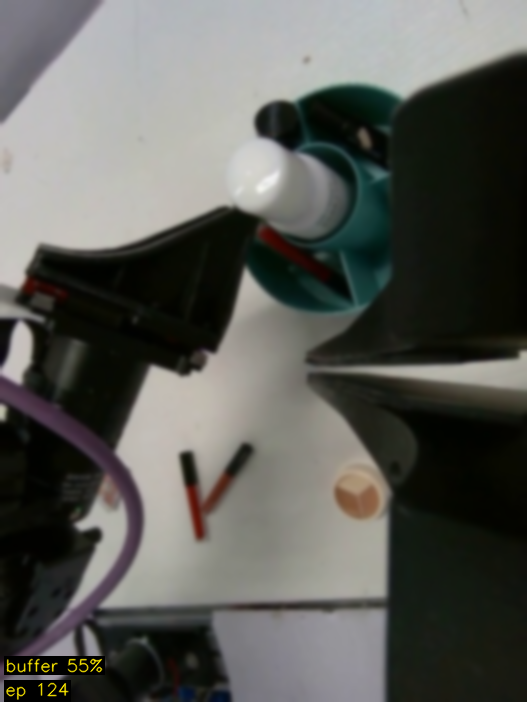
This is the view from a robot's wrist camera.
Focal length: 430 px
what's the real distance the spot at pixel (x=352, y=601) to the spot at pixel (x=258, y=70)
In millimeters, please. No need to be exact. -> 513
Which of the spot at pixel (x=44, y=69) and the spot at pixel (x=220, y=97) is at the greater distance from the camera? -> spot at pixel (x=44, y=69)
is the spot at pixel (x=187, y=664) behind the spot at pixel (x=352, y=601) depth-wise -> yes
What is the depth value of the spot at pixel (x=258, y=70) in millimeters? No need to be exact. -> 403
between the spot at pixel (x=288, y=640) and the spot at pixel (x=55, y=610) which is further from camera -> spot at pixel (x=288, y=640)
